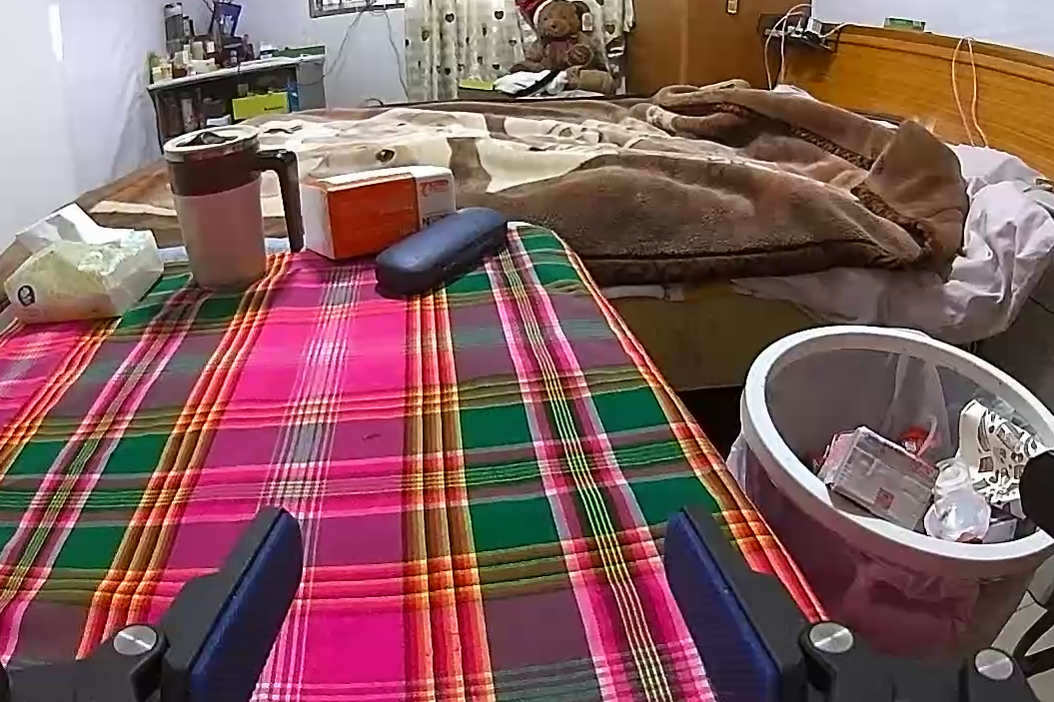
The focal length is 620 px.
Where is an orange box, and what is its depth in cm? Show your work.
Position in the image: (377, 213)
Edge pixels: (304, 222), (455, 202)
Size in the image = sqrt((455 - 304)**2 + (222 - 202)**2) = 152 px
True size ~ 14.2 cm
Distance from the camera = focal length * true size / size in the image = 620 * 14.2 / 152 = 57.9 cm
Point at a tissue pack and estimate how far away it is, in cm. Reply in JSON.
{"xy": [78, 272], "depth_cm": 44.1}
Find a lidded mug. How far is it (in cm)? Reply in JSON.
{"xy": [226, 213], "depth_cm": 47.9}
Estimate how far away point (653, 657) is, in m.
0.197
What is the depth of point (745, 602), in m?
0.083
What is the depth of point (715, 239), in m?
0.768
